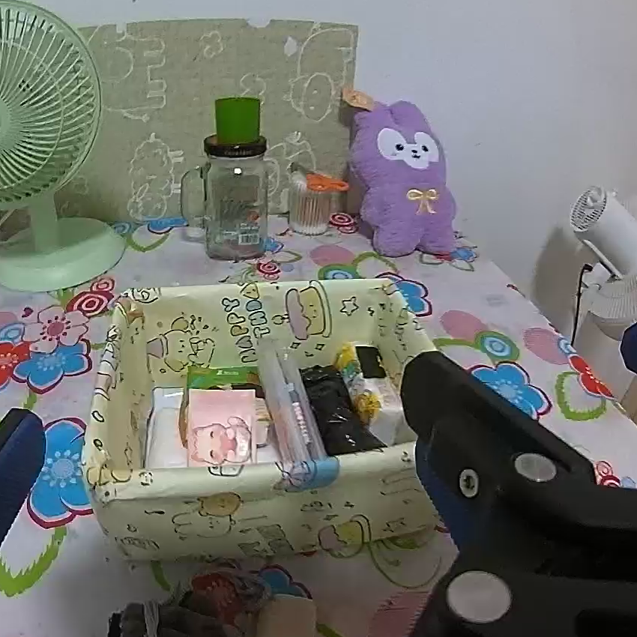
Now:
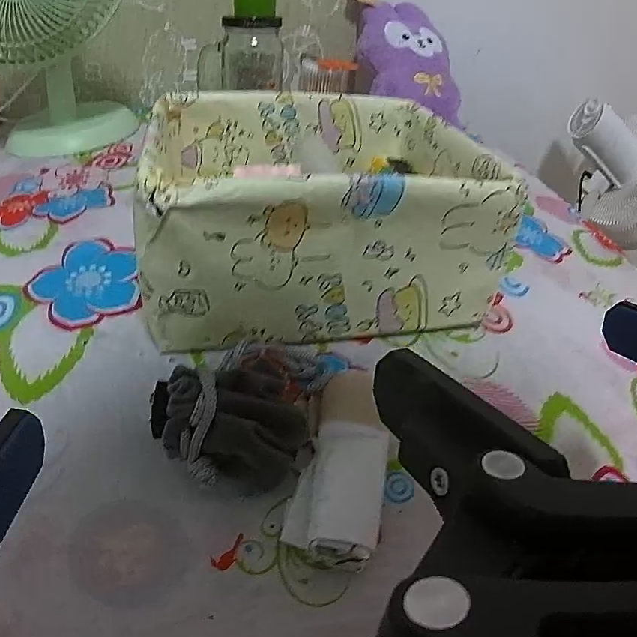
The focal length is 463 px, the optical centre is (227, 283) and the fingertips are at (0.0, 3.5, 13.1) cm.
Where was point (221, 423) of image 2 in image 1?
out of view
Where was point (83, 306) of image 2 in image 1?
[57, 500]
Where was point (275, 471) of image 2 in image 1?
out of view
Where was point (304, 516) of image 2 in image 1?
out of view
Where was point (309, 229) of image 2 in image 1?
[243, 503]
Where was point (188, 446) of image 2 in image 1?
out of view
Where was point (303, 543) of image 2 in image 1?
out of view
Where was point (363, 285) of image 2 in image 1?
[303, 526]
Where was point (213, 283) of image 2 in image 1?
[159, 536]
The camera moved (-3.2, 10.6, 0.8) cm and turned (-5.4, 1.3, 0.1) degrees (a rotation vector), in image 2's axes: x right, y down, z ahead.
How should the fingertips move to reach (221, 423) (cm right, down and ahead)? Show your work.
Same point in image 1: out of view, so can't triangulate
Depth ~ 16.8 cm
Right of the camera = (x - centre x) * depth / focal length = (221 - 227) * 16.8 / 463 = -0.2 cm
Down from the camera = (y - centre y) * depth / focal length = (423 - 283) * 16.8 / 463 = 5.1 cm
From the fingertips = (right, down, depth) - fingertips = (-0.2, 5.1, 16.8) - (0.0, 3.5, 13.1) = (-0.2, 1.6, 3.7) cm
If I closed now, would that point be between the fingertips? no
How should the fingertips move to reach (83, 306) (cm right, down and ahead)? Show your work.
Same point in image 1: (57, 500)
Lens distortion: too large to triangulate
Depth ~ 27.3 cm
Right of the camera ~ -8.8 cm
Down from the camera ~ 1.4 cm
From the fingertips = (right, down, depth) - fingertips = (-8.8, 1.4, 27.3) - (0.0, 3.5, 13.1) = (-8.8, -2.1, 14.2) cm
If I closed now, would that point be between the fingertips? no
